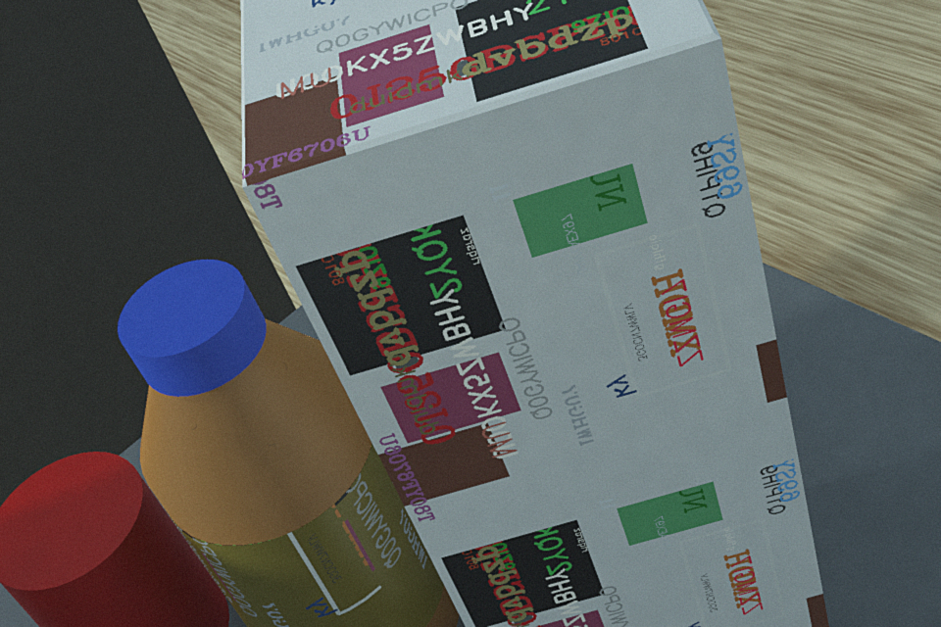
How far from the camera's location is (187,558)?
1.270 ft

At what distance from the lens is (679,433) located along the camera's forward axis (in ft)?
0.829

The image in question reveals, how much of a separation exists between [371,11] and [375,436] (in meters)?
0.073

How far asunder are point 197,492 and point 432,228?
128 millimetres

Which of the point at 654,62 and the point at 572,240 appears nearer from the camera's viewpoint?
the point at 654,62

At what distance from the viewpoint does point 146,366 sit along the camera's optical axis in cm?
30.3

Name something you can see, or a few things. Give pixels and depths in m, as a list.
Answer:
- bottle (271, 462): 0.312 m

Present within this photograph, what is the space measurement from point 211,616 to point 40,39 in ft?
1.440

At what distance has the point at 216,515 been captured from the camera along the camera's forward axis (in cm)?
31.6

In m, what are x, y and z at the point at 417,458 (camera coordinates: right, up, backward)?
(-0.010, -0.026, -0.248)

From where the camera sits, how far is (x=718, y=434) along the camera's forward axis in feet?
0.834

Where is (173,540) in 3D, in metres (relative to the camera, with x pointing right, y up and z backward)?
(-0.081, -0.062, -0.380)

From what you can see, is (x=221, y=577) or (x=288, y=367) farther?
(x=221, y=577)

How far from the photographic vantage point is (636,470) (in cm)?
25.8

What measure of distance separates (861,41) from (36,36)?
104.5 cm

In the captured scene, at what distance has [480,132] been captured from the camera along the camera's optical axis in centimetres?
20.3

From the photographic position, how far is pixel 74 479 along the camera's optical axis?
0.379 metres

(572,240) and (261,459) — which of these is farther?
(261,459)
